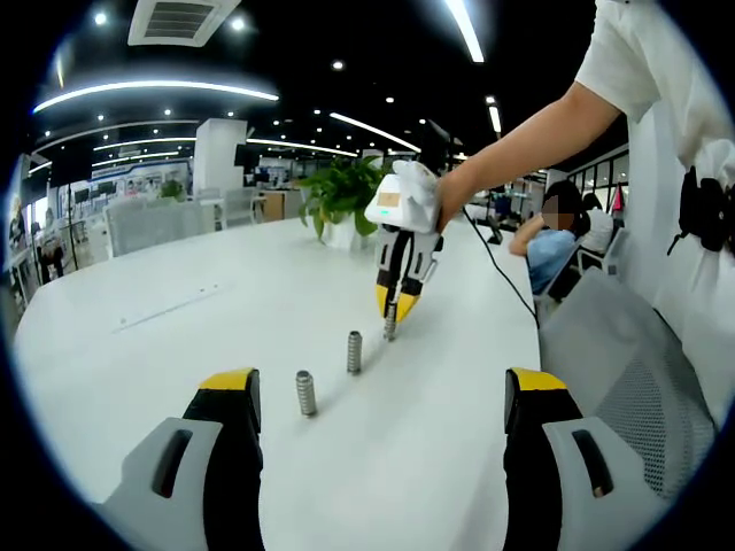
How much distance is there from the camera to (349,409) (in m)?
0.22

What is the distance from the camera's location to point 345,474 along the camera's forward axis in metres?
0.15

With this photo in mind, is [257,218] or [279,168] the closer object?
[257,218]

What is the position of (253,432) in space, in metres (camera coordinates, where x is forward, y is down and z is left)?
(0.066, 0.061, 0.046)

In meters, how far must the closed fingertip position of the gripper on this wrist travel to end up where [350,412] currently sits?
0.14

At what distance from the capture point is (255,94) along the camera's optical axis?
307.3cm

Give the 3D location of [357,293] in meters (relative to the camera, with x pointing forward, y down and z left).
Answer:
(0.488, 0.051, 0.040)

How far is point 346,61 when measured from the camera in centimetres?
263.0

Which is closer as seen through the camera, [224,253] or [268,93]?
[224,253]

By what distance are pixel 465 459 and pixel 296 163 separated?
22.182 ft

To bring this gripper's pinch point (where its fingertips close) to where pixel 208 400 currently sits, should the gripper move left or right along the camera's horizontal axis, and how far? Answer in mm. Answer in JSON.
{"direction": "left", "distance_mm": 69}

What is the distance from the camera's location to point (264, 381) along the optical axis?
0.780 feet

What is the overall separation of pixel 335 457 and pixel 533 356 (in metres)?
0.32

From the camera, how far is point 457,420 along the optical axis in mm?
210

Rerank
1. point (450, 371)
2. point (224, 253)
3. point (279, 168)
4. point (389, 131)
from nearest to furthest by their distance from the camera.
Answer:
point (450, 371)
point (224, 253)
point (389, 131)
point (279, 168)

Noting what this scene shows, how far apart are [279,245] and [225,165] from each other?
5.24 meters

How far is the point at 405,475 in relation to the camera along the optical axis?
14.9cm

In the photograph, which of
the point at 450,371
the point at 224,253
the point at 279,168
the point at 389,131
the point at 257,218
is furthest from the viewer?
the point at 279,168

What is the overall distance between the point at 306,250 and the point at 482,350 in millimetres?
591

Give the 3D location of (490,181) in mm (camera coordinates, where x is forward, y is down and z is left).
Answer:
(287, -116, -152)

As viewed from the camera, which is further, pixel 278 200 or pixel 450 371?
pixel 278 200

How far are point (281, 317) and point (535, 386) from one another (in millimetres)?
372

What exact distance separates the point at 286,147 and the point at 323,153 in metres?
1.03

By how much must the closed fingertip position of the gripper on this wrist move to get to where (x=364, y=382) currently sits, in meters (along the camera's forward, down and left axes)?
(0.146, 0.075, 0.019)

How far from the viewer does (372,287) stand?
20.57 inches

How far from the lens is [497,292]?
54.8 cm

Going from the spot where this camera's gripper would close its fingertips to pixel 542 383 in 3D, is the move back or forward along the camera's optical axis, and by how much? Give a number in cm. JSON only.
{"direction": "back", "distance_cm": 3.9}
